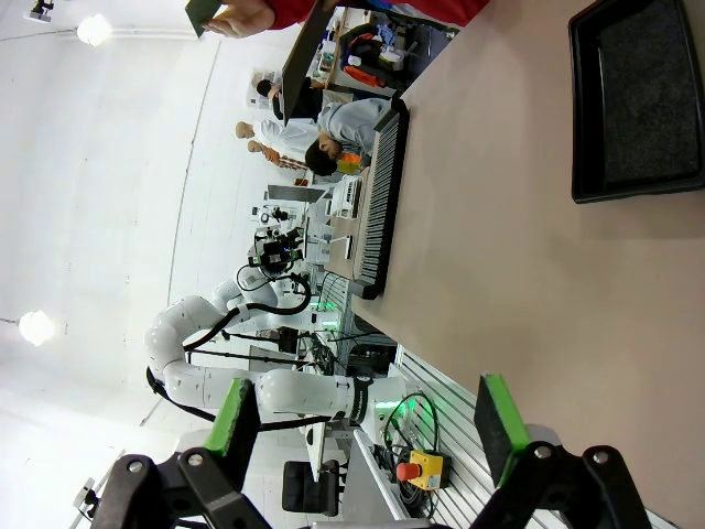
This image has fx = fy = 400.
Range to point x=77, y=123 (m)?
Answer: Approx. 4.213 meters
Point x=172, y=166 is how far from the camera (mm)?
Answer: Approx. 4619 millimeters
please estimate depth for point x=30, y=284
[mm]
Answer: Approx. 4266 millimeters
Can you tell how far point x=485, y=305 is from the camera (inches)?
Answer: Approx. 18.5 inches
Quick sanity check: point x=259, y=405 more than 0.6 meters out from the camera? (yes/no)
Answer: Yes
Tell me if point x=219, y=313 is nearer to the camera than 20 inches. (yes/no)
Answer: No
